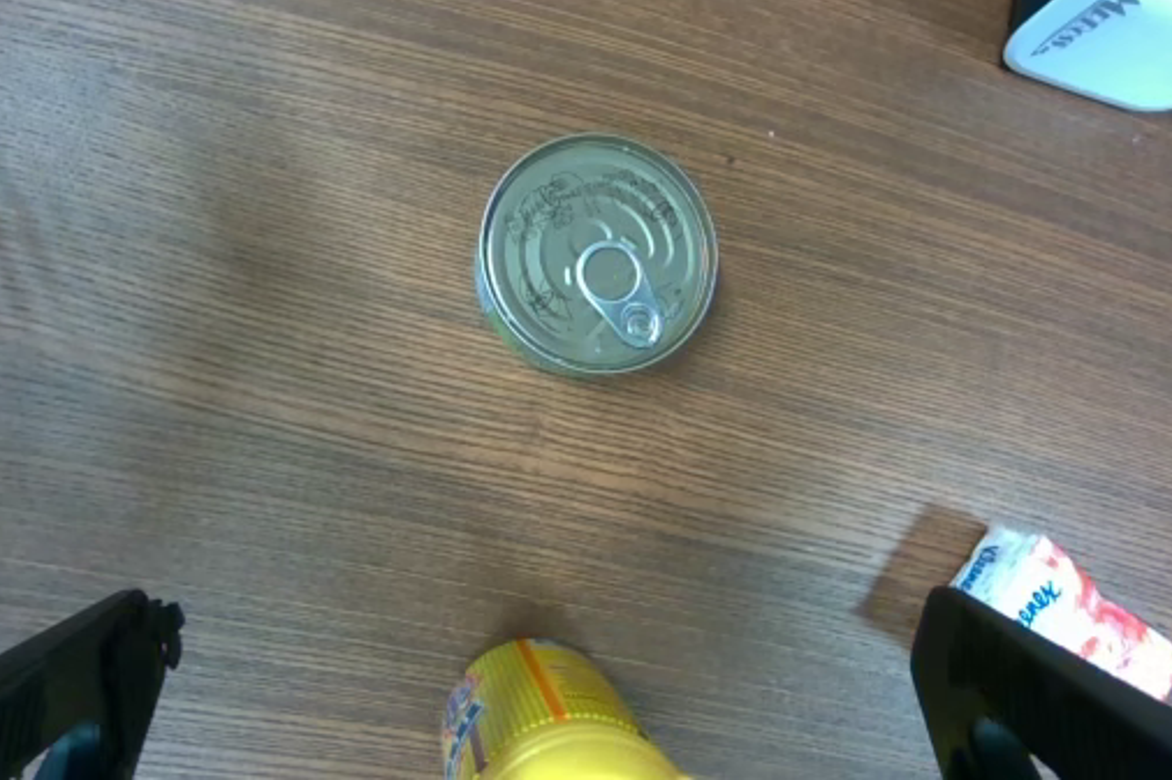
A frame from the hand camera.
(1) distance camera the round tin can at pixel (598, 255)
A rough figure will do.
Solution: About 9 inches.
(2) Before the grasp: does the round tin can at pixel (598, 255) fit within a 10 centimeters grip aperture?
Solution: Yep.
